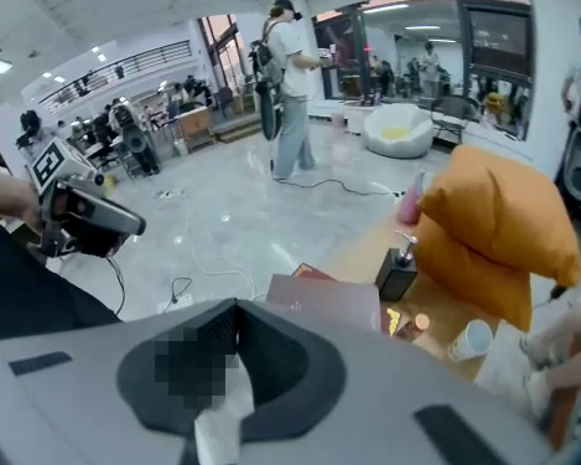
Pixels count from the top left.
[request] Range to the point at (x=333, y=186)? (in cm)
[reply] approximately 172.7 cm
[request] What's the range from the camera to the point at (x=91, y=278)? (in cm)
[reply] approximately 100.5 cm
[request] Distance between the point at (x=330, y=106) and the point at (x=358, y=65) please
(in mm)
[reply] approximately 892 mm
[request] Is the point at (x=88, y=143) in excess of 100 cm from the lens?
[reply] yes
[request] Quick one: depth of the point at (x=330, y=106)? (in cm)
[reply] approximately 316.2 cm
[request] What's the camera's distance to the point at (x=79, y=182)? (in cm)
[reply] approximately 14.3 cm
